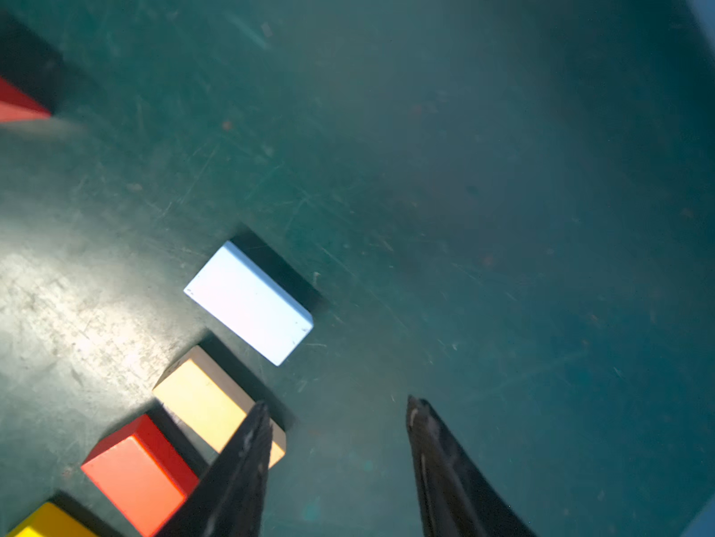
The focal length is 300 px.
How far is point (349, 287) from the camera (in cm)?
17.6
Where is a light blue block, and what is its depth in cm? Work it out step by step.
Pixel: (229, 287)
Opposite edges: (205, 264), (297, 345)
Size in pixels = sqrt((297 - 205)^2 + (345 - 264)^2) = 123 px
Actual size ≈ 5.9 cm
Distance = focal length * actual size / size in pixels = 300 * 5.9 / 123 = 14.4 cm
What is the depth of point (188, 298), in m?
0.16
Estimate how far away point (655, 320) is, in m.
0.23
